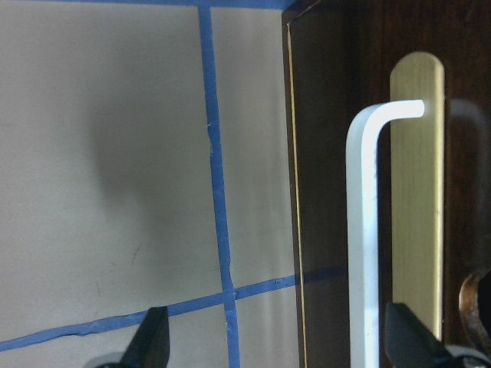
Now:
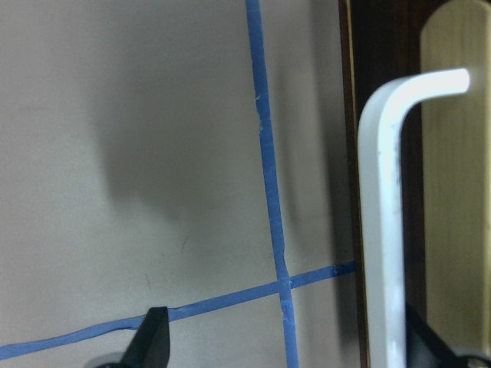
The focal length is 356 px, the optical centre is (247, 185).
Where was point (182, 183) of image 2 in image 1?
[136, 198]
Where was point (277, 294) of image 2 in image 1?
[222, 305]
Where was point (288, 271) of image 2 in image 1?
[233, 282]
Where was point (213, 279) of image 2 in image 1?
[162, 289]
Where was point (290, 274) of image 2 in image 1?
[235, 286]
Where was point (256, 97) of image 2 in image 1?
[208, 124]
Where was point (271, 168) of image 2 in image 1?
[220, 187]
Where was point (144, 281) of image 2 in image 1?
[95, 289]
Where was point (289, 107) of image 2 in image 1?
[237, 134]
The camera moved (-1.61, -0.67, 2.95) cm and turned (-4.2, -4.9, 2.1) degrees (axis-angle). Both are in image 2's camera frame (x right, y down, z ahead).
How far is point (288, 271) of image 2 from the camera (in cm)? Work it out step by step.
In image 1: (233, 282)
Lens distortion: small
Without the rotation = (233, 282) rotated by (4.2, 4.9, -2.1) degrees = (266, 254)
Parallax in x = 266 − 288 = -22 px
Pixels from centre = 266 − 247 = 19 px
Depth = (focal length × move right − pixels from centre × move ahead) ÷ parallax = (356 × (-1.61) − 19 × 2.95) ÷ (-22) = (-573.16 − 56.05) ÷ (-22) = -629.21 ÷ (-22) = 28.6 cm
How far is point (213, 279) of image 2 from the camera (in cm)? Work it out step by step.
In image 1: (162, 289)
Lens distortion: small
Without the rotation = (162, 289) rotated by (4.2, 4.9, -2.1) degrees = (198, 262)
Parallax in y = 262 − 279 = -17 px
Pixels from centre = 262 − 185 = 77 px
Depth = (focal length × move down − pixels from centre × move ahead) ÷ parallax = (356 × (-0.67) − 77 × 2.95) ÷ (-17) = (-238.52 − 227.15) ÷ (-17) = -465.67 ÷ (-17) = 27.4 cm
